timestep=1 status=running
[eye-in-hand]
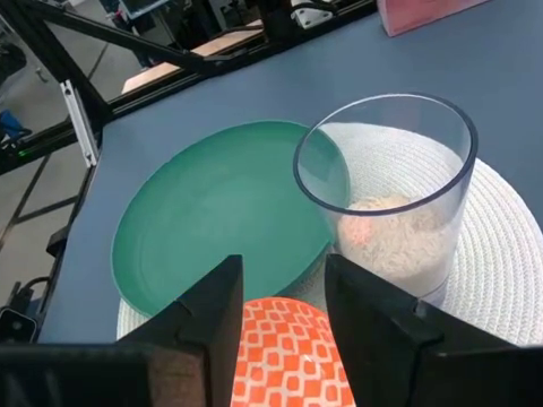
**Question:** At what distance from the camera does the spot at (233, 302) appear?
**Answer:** About 8 cm.

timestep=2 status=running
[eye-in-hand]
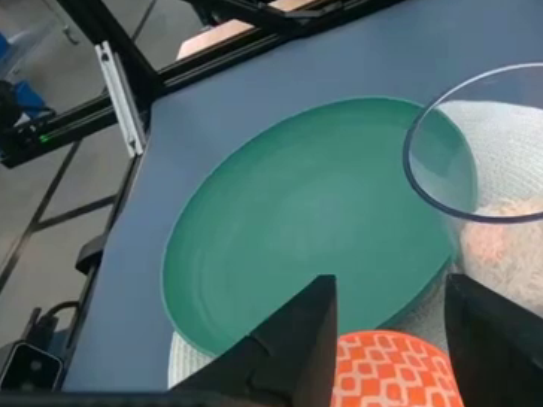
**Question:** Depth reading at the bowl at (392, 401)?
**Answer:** About 22 cm.

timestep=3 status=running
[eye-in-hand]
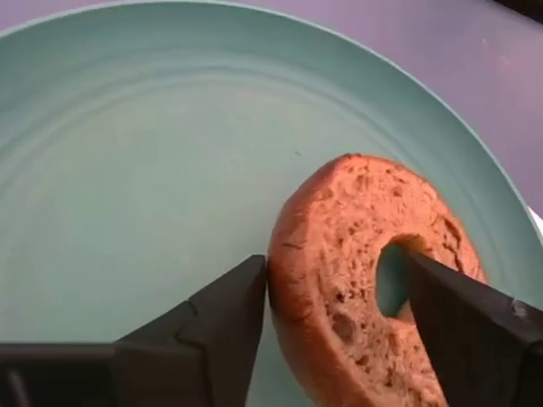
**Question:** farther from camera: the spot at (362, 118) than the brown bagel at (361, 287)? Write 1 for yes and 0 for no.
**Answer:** 1

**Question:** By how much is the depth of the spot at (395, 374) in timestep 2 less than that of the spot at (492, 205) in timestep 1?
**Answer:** 7 cm.

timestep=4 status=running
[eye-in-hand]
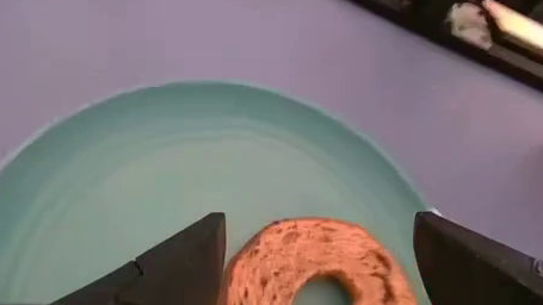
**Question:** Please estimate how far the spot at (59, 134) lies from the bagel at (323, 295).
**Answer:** About 16 cm.

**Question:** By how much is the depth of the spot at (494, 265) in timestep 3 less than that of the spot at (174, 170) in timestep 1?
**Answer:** 28 cm.

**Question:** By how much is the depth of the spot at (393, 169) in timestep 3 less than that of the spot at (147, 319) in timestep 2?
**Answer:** 30 cm.

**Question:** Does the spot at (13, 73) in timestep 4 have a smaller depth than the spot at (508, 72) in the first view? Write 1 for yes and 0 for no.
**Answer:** 1

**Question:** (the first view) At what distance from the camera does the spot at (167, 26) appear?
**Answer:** About 253 cm.

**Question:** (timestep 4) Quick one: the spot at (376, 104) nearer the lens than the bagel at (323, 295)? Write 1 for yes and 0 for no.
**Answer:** 0

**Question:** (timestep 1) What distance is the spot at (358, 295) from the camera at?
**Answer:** About 8 cm.

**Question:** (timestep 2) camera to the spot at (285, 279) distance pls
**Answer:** About 36 cm.

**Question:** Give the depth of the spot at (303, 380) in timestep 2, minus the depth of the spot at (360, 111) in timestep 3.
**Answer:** -13 cm.

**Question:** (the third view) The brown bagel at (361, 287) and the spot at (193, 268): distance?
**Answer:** About 7 cm.

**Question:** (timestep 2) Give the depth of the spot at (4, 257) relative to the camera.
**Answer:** About 275 cm.

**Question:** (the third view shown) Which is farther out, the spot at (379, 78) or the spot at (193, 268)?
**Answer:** The spot at (379, 78).

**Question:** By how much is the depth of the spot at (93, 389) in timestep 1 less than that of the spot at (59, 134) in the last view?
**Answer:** 16 cm.

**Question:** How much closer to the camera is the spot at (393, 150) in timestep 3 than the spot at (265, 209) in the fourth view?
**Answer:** 5 cm.

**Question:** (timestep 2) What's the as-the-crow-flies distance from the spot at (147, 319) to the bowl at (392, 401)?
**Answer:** About 25 cm.

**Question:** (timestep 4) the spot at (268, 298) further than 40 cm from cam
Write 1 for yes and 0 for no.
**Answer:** 0

